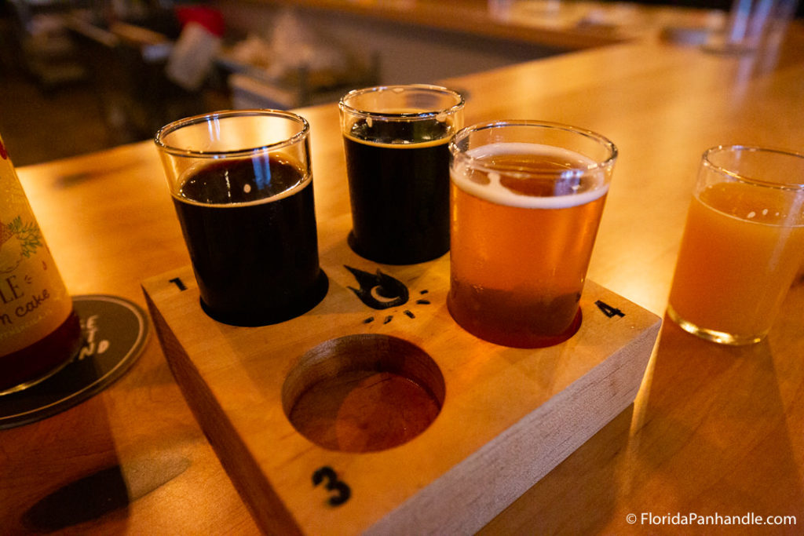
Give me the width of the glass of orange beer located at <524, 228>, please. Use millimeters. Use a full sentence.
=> A gripper closing on the glass of orange beer located at <524, 228> needs an opening of about 54 millimeters.
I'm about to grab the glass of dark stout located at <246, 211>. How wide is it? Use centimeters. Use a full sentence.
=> A grasp on the glass of dark stout located at <246, 211> requires a jaw opening of about 5 centimeters.
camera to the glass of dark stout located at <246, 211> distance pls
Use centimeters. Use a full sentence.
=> From the viewpoint of this photo, the glass of dark stout located at <246, 211> is 25 centimeters away.
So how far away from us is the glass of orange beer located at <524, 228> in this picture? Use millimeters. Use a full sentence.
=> The distance between the lens and the glass of orange beer located at <524, 228> is 238 millimeters.
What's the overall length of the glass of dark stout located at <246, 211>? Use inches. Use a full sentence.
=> The maximum extent of the glass of dark stout located at <246, 211> is roughly 3 inches.
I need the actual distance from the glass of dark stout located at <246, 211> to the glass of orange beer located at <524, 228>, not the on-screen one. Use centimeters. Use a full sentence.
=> Taking depth into account, the glass of dark stout located at <246, 211> and the glass of orange beer located at <524, 228> are 10 centimeters apart.
